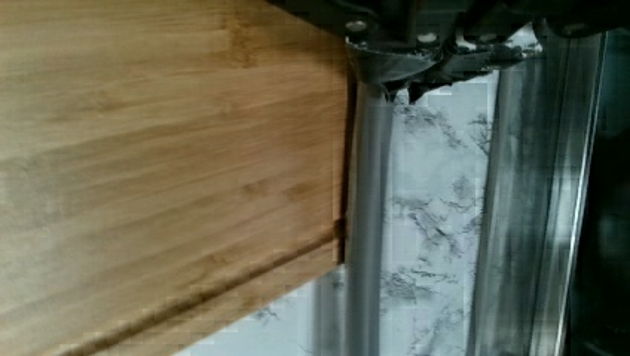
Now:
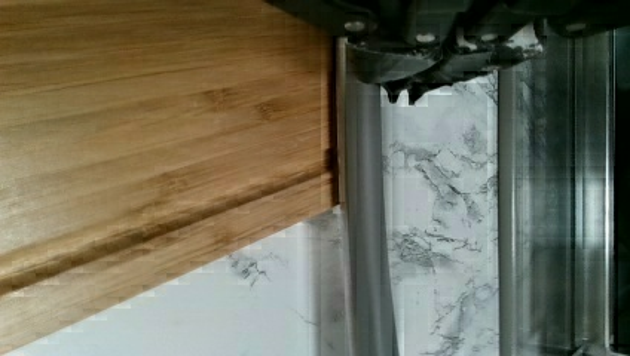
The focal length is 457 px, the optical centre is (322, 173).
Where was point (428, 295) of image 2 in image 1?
[408, 323]
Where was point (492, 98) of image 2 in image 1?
[482, 149]
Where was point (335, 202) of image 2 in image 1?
[340, 262]
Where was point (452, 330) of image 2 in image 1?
[425, 349]
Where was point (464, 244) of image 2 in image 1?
[444, 277]
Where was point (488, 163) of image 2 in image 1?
[472, 206]
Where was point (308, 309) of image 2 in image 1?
[308, 340]
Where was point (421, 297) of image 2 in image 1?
[402, 324]
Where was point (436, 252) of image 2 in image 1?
[418, 286]
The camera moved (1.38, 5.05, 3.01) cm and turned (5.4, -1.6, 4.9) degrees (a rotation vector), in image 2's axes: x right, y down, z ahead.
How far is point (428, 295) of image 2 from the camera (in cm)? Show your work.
Match in image 1: (408, 323)
Lens distortion: small
Without the rotation = (408, 323) rotated by (-5.4, 1.6, -4.9) degrees = (440, 365)
Shift in y = 365 - 295 = 70 px
Pixels from centre = 365 - 173 = 192 px
Depth = (focal length * move down - pixels from centre * move ahead) / shift = (457 * 5.05 - 192 * 3.01) / 70 = (2307.85 - 577.92) / 70 = 1729.93 / 70 = 24.7 cm
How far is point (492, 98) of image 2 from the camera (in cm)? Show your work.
Match in image 1: (482, 149)
Lens distortion: small
Without the rotation = (482, 149) rotated by (-5.4, 1.6, -4.9) degrees = (495, 178)
Shift in y = 178 - 98 = 80 px
Pixels from centre = 178 - 173 = 5 px
Depth = (focal length * move down - pixels from centre * move ahead) / shift = (457 * 5.05 - 5 * 3.01) / 80 = (2307.85 - 15.05) / 80 = 2292.8 / 80 = 28.7 cm
